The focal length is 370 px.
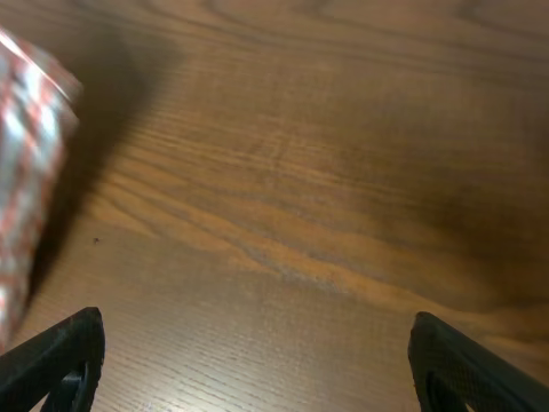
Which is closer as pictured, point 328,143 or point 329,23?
point 328,143

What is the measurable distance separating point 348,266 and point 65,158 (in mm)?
278

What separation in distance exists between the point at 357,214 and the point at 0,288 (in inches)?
11.28

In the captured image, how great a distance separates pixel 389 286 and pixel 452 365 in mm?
191

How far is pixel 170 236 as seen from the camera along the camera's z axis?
30.1cm

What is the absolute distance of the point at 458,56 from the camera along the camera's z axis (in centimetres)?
30.5

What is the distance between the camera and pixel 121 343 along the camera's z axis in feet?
0.924

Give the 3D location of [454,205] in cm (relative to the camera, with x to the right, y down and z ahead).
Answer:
(12.9, 0.0, 27.1)

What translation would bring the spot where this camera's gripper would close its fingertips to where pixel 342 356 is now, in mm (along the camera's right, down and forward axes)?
(51, 68, 159)

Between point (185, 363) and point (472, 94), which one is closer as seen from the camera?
point (185, 363)

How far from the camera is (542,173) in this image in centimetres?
26.8

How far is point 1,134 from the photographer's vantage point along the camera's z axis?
0.257 metres

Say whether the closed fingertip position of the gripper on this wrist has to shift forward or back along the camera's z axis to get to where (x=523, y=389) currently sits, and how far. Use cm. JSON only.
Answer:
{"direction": "back", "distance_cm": 3.3}

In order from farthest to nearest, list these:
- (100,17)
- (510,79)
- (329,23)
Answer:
(100,17) → (329,23) → (510,79)

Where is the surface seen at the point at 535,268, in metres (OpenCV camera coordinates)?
(0.172, 0.041, 0.251)

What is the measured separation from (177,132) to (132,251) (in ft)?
0.367

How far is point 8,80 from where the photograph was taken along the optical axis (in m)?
0.249

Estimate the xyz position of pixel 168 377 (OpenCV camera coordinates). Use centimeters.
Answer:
(-7.8, 12.6, 26.9)

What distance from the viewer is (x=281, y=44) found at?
338 mm

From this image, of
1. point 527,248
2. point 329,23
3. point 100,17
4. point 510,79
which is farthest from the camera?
point 100,17

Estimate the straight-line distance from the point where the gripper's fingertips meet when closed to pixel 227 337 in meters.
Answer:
0.188

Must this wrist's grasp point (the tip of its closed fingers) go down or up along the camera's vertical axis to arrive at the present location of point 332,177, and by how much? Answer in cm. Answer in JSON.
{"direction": "up", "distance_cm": 5.6}

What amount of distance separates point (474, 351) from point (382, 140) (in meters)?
0.239

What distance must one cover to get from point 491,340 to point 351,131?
0.175 m

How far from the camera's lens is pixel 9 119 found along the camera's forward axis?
256 mm

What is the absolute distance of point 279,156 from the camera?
0.306 meters

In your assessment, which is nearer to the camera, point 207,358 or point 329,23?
point 207,358
